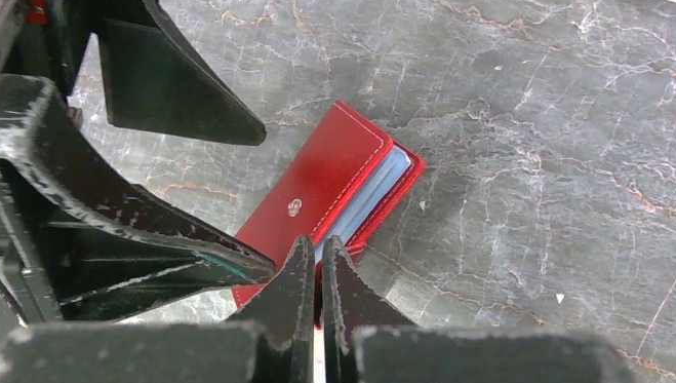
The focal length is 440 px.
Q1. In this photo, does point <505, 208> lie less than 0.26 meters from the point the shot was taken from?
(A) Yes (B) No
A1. A

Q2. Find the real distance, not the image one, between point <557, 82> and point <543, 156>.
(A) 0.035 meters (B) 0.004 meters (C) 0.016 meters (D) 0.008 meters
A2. A

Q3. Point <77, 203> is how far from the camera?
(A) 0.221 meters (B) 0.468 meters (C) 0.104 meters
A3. C

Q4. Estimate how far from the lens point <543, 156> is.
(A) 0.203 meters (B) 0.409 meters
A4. A

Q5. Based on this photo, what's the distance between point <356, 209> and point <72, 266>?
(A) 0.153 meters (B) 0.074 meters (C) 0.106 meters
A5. C

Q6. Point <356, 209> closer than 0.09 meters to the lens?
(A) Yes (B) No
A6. B

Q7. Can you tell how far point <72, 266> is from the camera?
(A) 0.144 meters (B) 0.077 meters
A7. A

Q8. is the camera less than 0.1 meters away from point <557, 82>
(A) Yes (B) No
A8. B

